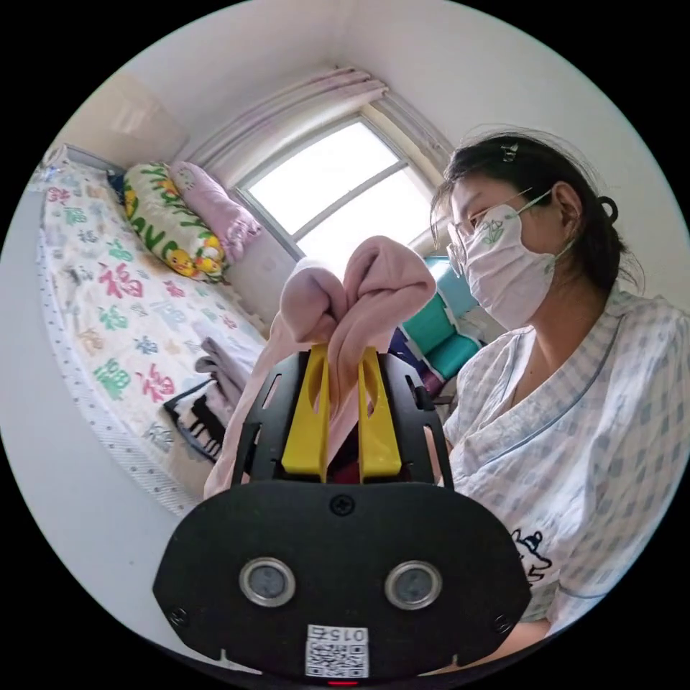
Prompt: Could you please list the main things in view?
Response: Person, gripper, pink cloth, bed, pillows, window, curtain, folded clothes

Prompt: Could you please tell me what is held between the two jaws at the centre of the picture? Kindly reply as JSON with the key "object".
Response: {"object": "pink cloth"}

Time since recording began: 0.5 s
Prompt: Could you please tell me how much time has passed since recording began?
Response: 0.5 seconds have passed since recording began.

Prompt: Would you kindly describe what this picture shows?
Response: A person in a face mask and checked top sits in a bedroom beside a black and yellow gripper holding a pink cloth, with a bed and a bright window behind.

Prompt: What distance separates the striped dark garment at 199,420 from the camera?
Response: 0.448 m

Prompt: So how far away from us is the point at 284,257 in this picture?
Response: 1.585 m

